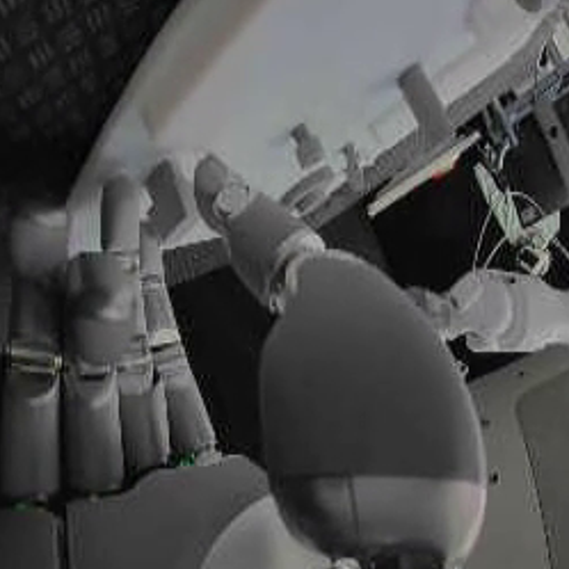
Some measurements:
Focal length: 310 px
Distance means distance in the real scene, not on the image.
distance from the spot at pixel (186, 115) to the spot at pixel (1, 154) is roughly 0.061 metres
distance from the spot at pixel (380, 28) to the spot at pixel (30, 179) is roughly 0.135 metres
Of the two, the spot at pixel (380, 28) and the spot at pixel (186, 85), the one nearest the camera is the spot at pixel (186, 85).
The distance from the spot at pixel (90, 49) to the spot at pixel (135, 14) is 0.015 metres.
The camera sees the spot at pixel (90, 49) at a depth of 0.062 metres.
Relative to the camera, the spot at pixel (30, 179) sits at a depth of 0.081 metres.
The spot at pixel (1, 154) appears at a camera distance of 0.064 metres.
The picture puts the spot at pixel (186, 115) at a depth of 0.082 metres.
